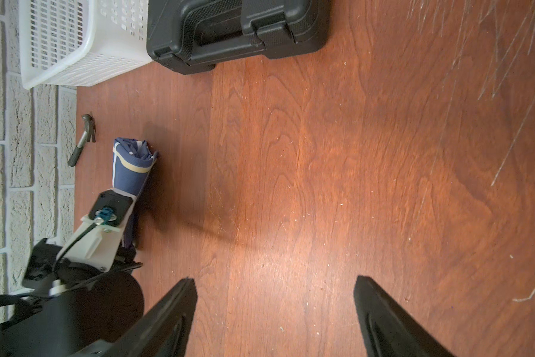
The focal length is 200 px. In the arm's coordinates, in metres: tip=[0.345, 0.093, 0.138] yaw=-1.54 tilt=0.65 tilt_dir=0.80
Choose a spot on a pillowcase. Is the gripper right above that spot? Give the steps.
Pillowcase: at (130, 167)
Spot straight below the gripper: (337, 227)
Offset right in the image ≈ -0.307 m
Offset up in the image ≈ 0.060 m
Image right, in the arm's axes = (cos(yaw), sin(yaw)) = (cos(-1.54), sin(-1.54)) = (0.031, -1.000)
Image up, in the arm's axes = (-sin(yaw), cos(yaw)) = (1.000, 0.031)
Move = offset right × image right + offset up × image up = -0.307 × (0.031, -1.000) + 0.060 × (1.000, 0.031) = (0.050, 0.309) m
Target = tip + move = (0.345, 0.093) + (0.050, 0.309) = (0.395, 0.402) m
Distance to move = √(0.050² + 0.309²) = 0.313 m
Lined up (within 0.02 m)? 0.313 ≥ 0.02, so no
